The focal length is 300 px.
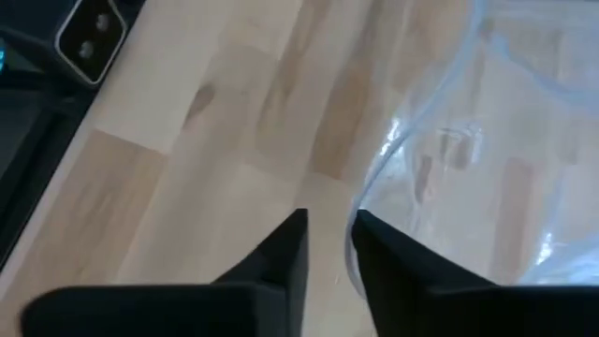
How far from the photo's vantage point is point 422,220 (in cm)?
23.9

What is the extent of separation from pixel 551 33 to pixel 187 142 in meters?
0.374

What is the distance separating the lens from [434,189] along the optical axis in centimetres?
24.6

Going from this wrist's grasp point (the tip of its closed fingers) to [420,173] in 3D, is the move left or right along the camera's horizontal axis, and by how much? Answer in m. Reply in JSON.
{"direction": "right", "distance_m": 0.083}

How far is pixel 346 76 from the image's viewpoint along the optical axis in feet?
0.777

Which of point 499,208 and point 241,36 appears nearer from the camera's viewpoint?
point 241,36

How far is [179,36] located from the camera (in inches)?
8.02

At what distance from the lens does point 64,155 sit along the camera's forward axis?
0.577 feet

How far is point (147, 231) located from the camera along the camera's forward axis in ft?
0.600

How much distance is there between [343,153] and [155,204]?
132 mm

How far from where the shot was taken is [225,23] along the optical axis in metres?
0.214

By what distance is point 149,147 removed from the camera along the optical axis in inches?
7.46

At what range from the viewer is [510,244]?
26.2cm

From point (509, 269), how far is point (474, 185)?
78 millimetres

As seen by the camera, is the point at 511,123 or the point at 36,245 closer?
the point at 36,245

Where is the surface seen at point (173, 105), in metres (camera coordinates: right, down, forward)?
(-0.086, -0.042, 0.197)

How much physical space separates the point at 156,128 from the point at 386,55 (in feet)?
0.606

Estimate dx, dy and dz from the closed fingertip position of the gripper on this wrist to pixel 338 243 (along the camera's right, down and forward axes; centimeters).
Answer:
(1.3, 3.5, 10.7)

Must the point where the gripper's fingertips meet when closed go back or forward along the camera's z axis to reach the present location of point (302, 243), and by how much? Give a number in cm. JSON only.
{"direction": "back", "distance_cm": 2.2}

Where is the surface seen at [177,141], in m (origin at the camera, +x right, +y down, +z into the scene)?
(-0.082, -0.018, 0.195)

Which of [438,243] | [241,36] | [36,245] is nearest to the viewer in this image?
[36,245]

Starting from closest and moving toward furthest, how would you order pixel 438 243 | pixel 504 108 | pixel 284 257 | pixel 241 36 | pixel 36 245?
pixel 284 257
pixel 36 245
pixel 241 36
pixel 438 243
pixel 504 108

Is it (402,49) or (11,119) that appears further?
(402,49)

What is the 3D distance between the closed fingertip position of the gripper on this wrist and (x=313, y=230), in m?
0.106

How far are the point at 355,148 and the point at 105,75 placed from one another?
0.173 meters

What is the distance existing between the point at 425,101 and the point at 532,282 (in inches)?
7.25

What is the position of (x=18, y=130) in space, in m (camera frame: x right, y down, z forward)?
(-0.161, -0.022, 0.168)
